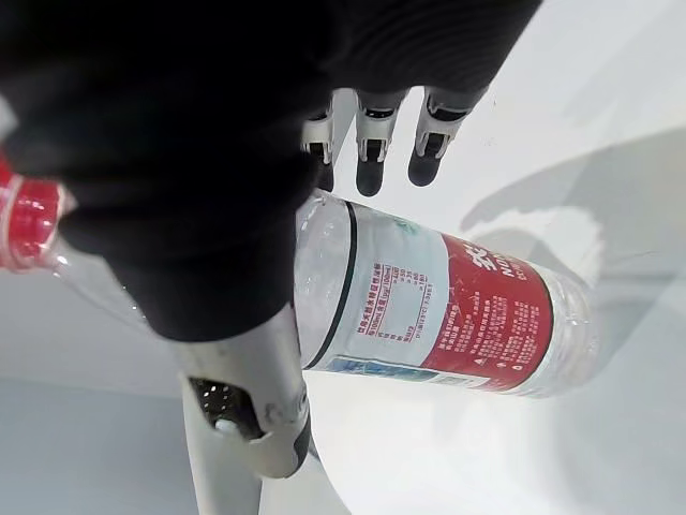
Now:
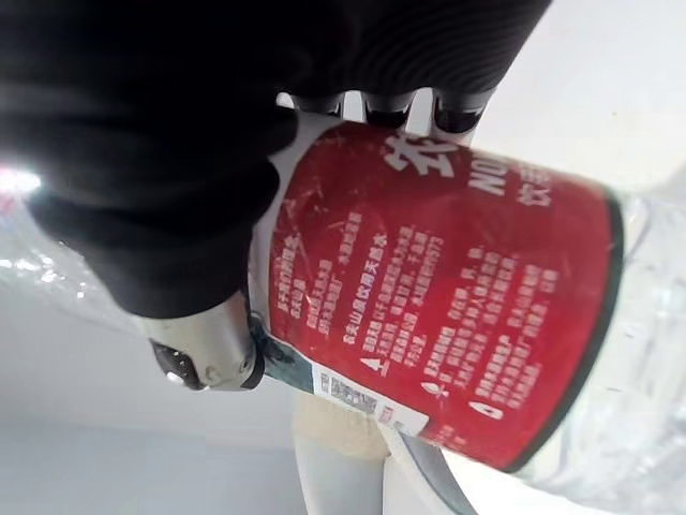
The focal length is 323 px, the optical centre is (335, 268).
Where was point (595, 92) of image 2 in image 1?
[494, 89]
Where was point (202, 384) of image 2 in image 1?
on the gripper
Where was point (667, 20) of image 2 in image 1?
[569, 24]
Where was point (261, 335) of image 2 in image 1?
on the gripper
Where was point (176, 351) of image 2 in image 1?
on the gripper
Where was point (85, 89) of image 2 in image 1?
on the gripper
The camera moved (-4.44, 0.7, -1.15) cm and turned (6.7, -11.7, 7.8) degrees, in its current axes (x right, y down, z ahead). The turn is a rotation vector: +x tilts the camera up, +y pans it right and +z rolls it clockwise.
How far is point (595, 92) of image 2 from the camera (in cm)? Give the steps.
In image 1: (494, 89)
Lens distortion: small
Without the rotation = (494, 89) rotated by (-6.7, 11.7, -7.8) degrees = (546, 92)
Shift in x = 546 - 595 = -49 px
Pixels from centre = 546 - 335 = 211 px
Depth = (focal length · move right - pixels from centre · move ahead) / shift = (323 · (-4.44) - 211 · (-1.15)) / (-49) = (-1434.12 - (-242.65)) / (-49) = -1191.47 / (-49) = 24.3 cm
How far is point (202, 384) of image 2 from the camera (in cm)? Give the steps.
In image 1: it moves with the camera, so can't triangulate
Depth ≈ 8.5 cm
